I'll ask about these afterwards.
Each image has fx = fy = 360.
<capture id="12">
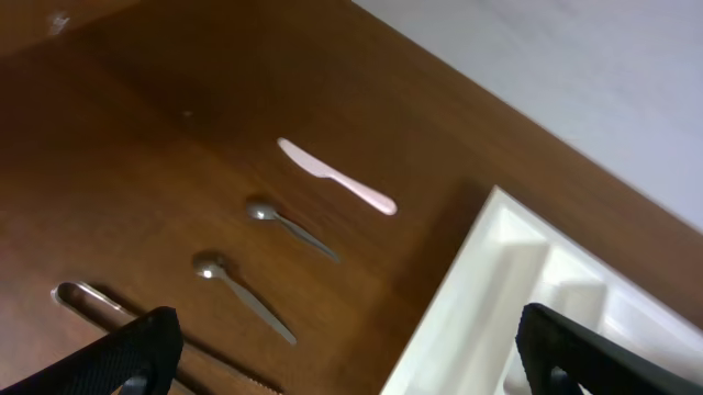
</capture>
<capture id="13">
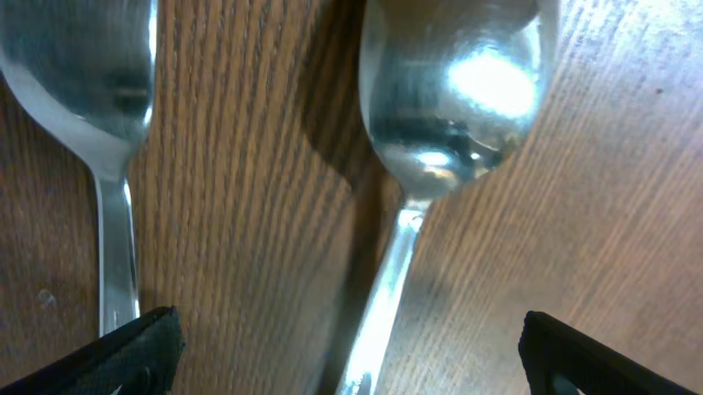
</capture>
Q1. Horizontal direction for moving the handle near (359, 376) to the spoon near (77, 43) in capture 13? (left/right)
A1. Left.

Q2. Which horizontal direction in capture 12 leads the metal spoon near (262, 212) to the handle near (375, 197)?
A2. Right.

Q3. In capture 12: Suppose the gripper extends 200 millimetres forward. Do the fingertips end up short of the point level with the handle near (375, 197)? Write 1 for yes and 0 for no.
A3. 1

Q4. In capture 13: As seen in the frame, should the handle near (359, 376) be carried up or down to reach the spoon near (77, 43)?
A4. Up.

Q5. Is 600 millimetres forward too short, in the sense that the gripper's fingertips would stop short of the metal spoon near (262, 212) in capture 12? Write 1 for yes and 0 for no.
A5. 0

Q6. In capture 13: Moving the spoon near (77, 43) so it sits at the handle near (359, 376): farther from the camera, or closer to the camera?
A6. Farther.

